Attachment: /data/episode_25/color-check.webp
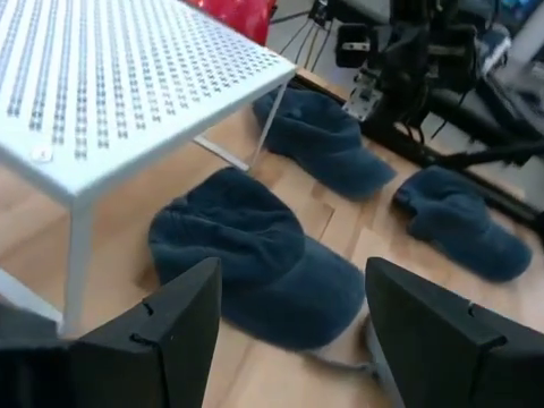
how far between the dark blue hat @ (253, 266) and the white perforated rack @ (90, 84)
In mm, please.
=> 181 mm
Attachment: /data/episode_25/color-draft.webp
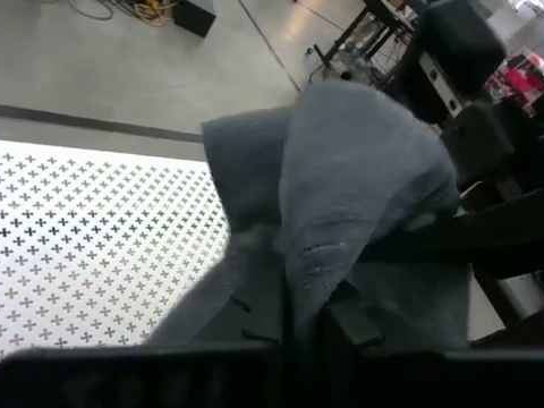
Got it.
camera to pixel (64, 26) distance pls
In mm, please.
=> 2211 mm
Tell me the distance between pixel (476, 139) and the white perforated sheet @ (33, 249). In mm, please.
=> 290 mm
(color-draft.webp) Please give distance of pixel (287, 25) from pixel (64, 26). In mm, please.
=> 3187 mm
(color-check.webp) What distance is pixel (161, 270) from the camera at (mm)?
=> 297 mm
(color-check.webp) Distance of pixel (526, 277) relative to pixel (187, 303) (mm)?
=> 513 mm
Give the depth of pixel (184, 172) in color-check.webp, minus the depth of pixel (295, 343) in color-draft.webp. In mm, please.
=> 324 mm
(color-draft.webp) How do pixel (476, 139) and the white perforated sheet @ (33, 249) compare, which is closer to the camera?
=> pixel (476, 139)
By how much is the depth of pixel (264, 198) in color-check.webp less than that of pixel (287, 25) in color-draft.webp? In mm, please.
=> 4412 mm
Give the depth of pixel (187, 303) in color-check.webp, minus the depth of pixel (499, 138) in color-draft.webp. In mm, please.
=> -84 mm
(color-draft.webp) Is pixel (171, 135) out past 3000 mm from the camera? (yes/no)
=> no
